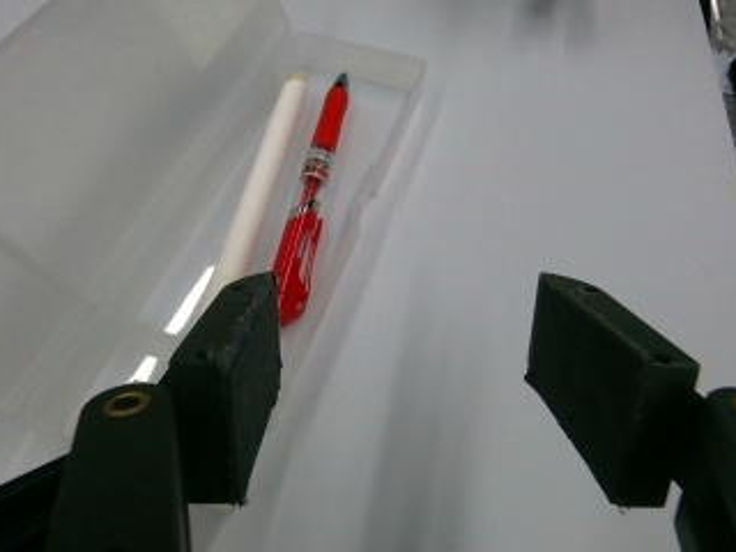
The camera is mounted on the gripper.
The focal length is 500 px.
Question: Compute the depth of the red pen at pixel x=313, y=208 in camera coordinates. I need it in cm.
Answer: About 20.9 cm.

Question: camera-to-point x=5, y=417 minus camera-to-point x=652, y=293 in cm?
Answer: About -2.8 cm.

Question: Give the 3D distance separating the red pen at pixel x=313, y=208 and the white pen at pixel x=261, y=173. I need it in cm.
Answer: About 3.2 cm.

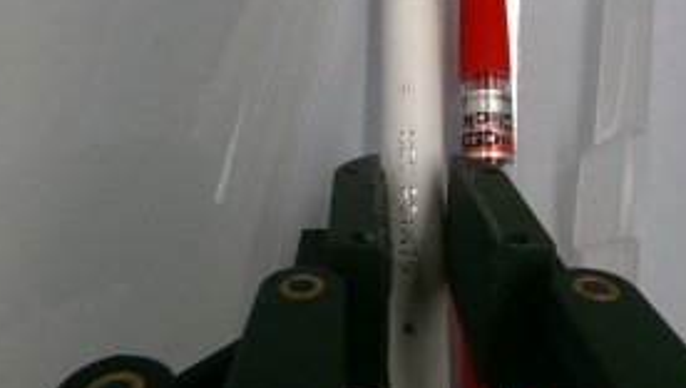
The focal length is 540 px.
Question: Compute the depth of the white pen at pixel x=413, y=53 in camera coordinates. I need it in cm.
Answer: About 9.9 cm.

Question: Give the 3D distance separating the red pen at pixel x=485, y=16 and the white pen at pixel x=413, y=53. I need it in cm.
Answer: About 3.1 cm.

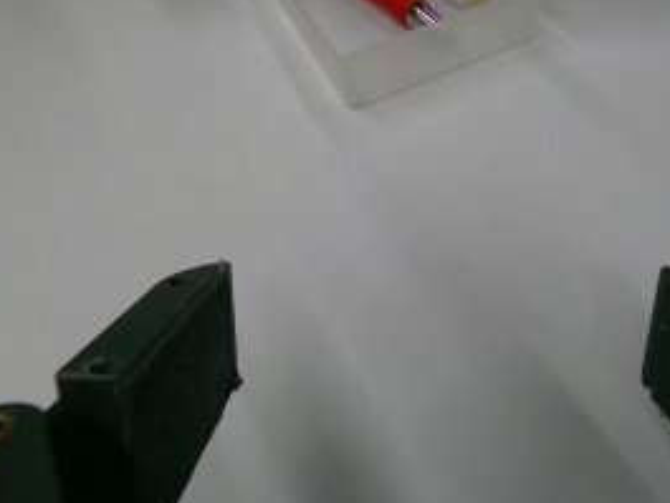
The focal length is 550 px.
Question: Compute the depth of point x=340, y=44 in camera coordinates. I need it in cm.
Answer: About 19.0 cm.

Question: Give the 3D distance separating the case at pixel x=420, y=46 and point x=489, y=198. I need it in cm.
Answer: About 5.4 cm.

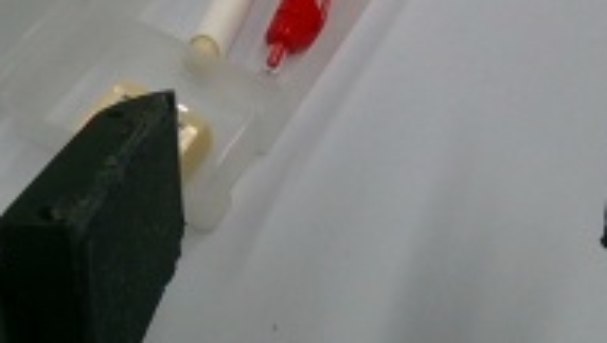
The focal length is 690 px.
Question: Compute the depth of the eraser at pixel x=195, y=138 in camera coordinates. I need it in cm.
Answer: About 20.0 cm.

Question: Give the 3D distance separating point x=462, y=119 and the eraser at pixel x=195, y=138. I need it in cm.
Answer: About 8.1 cm.

